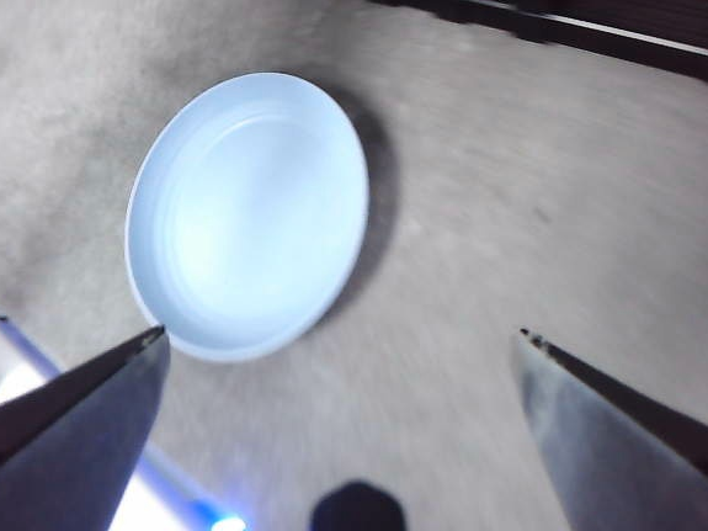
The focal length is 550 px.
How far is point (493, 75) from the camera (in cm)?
34.6
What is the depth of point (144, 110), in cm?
47.4
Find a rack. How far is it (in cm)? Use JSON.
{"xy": [637, 32], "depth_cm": 29.5}
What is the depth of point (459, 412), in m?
0.312
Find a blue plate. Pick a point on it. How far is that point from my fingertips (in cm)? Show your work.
Where the fingertips would meet: at (350, 340), depth ~ 13.4 cm
Blue plate: at (249, 211), depth ~ 40.0 cm
Forward = object depth - fingertip depth = 40.0 - 13.4 = 26.6 cm
Right of the fingertips ~ -7.3 cm
Down from the fingertips ~ -4.2 cm
Total distance = sqrt(forward**2 + right**2 + down**2) = sqrt(26.6**2 + (-7.3)**2 + (-4.2)**2) = 27.9 cm
